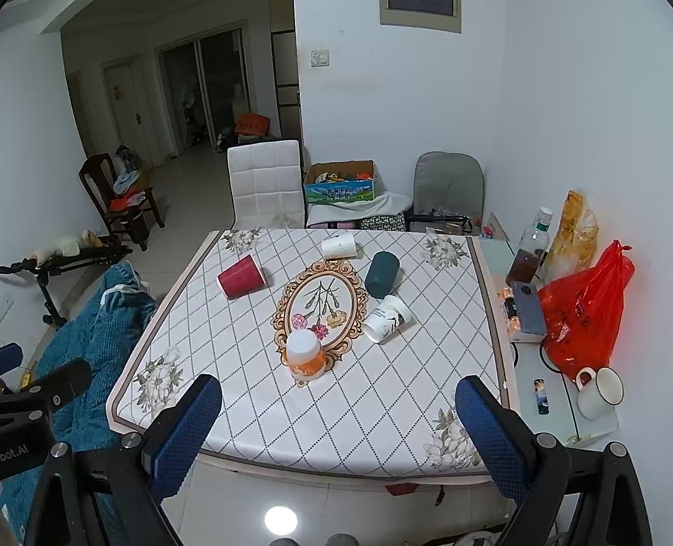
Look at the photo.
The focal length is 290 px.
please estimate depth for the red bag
About 45.5 cm
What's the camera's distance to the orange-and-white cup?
About 50.3 cm
